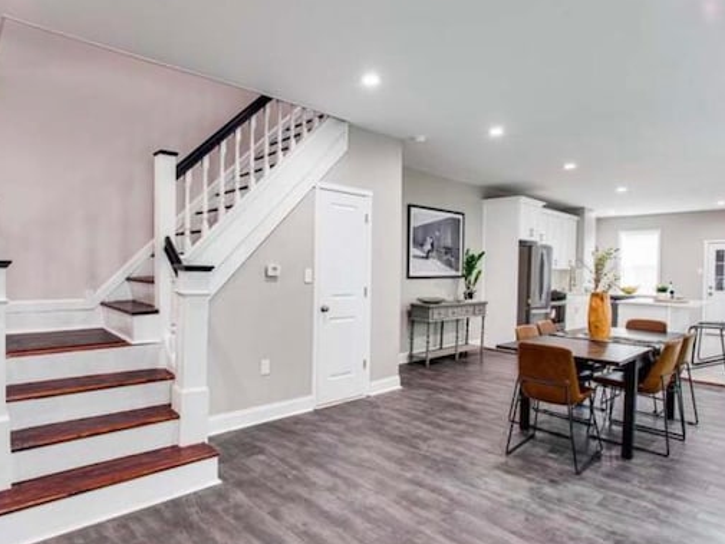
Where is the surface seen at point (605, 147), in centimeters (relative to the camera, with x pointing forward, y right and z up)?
(511, 263, 136)

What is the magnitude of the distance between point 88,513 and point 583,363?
3439mm

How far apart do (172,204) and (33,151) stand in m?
1.28

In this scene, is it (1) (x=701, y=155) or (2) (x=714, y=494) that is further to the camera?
(1) (x=701, y=155)

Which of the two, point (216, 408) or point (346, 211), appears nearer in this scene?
point (216, 408)

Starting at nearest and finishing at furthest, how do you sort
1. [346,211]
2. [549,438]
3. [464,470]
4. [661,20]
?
[661,20] → [464,470] → [549,438] → [346,211]

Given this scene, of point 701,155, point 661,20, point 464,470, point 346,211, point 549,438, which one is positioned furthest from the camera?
point 701,155

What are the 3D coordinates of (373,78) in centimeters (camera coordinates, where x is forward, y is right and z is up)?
(329, 8, 140)

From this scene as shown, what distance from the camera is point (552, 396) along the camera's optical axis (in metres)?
3.22

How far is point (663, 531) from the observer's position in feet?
7.90

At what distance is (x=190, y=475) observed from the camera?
262 cm

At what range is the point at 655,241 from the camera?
10590 mm

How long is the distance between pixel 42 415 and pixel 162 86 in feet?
9.79

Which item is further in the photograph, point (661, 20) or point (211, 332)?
point (211, 332)

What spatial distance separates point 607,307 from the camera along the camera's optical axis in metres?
3.96

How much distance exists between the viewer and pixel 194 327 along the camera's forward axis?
2.82 m

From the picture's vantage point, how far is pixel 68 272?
361 centimetres

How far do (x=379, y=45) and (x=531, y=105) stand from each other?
1.65 m

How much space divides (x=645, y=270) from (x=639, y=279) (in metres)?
0.22

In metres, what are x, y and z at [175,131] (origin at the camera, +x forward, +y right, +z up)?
(4.19, -1.75, 1.32)

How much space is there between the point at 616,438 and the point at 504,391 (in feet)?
4.26

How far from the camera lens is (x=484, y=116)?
4150 mm

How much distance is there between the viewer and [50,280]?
11.6 feet
